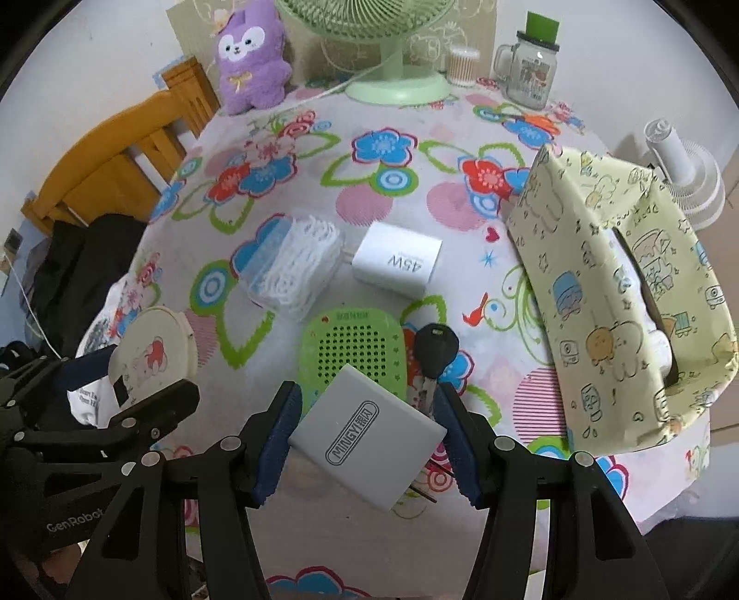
Input: Checking: how far is the point at (505, 421) from my camera right now? Give it in centimetres. Just the number.
Output: 17.2
Input: Judging by depth only, is the point at (410, 536) nearer to the viewer than the point at (367, 454)?
Output: No.
Input: The point at (172, 442) or the point at (374, 133), farther from camera?
Output: point at (374, 133)
Input: Is the camera closer to the point at (548, 202) than to the point at (147, 169)?
Output: Yes.
